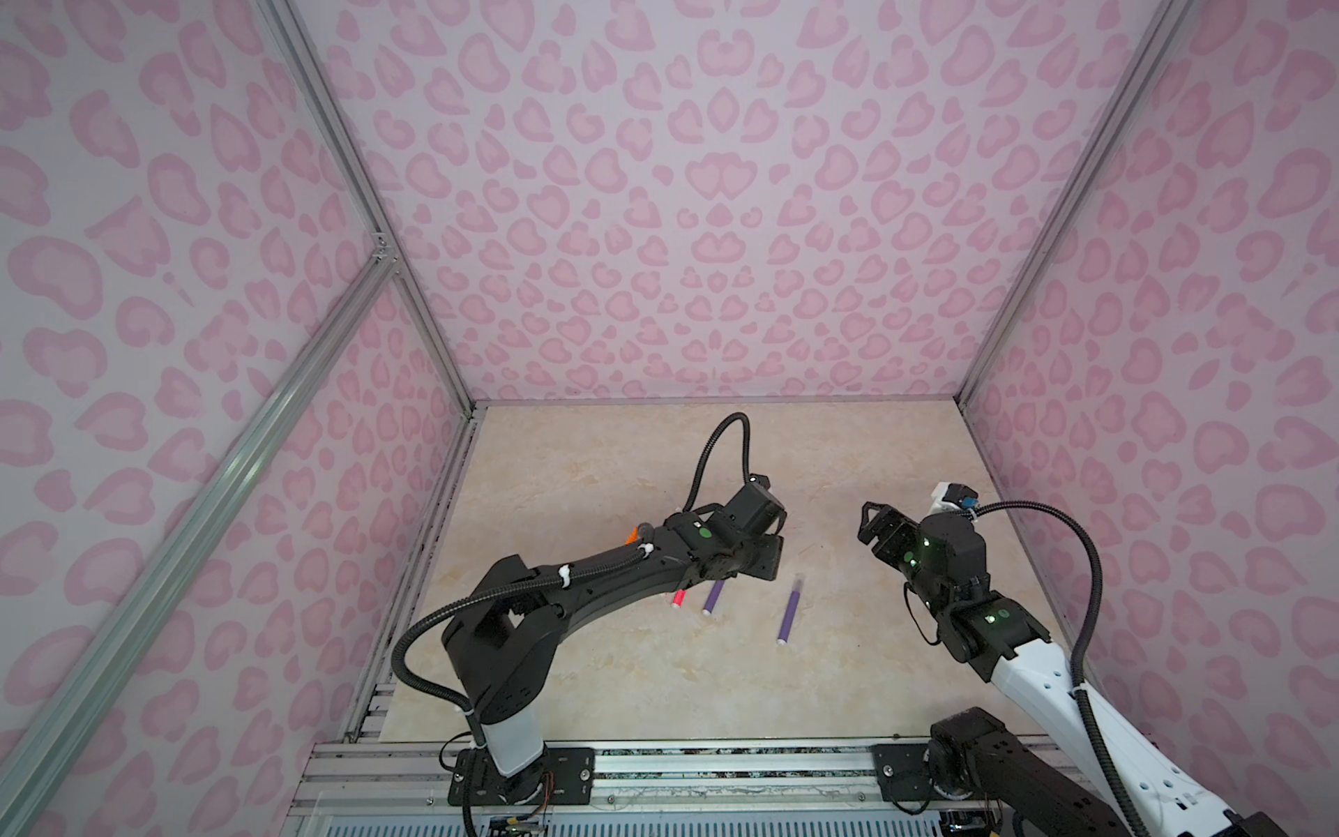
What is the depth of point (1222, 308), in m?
0.679
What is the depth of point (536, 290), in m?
1.042
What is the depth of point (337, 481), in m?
0.843
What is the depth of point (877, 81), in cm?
78.8
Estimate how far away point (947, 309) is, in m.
1.084
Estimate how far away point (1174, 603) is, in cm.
75.2
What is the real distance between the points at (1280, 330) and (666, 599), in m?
0.896
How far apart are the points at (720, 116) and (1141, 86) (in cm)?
60.5
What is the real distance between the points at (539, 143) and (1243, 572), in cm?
116.1
